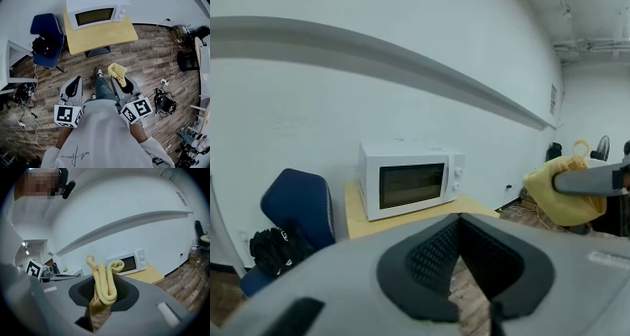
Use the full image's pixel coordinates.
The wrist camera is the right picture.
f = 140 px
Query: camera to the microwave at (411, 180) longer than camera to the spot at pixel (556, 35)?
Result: no
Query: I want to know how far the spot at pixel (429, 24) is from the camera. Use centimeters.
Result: 59.8 cm
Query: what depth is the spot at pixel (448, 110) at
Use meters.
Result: 1.039 m
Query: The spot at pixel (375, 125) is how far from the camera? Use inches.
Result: 33.3 in
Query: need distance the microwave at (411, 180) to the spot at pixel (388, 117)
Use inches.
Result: 19.0 in
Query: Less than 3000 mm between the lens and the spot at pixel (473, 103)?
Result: yes
